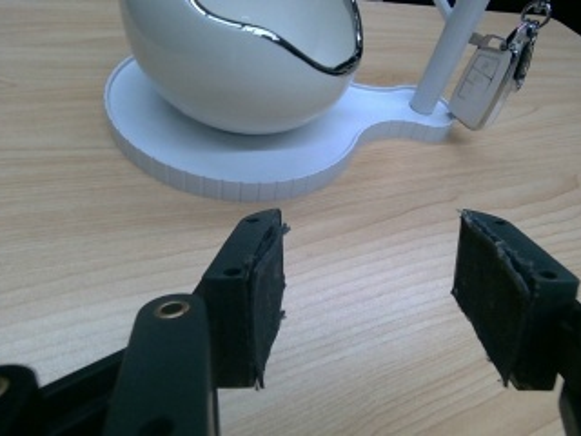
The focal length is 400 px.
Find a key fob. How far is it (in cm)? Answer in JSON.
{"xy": [485, 86], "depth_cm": 28.5}
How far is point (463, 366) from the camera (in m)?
0.19
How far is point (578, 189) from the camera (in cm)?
32.0
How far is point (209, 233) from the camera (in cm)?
20.9
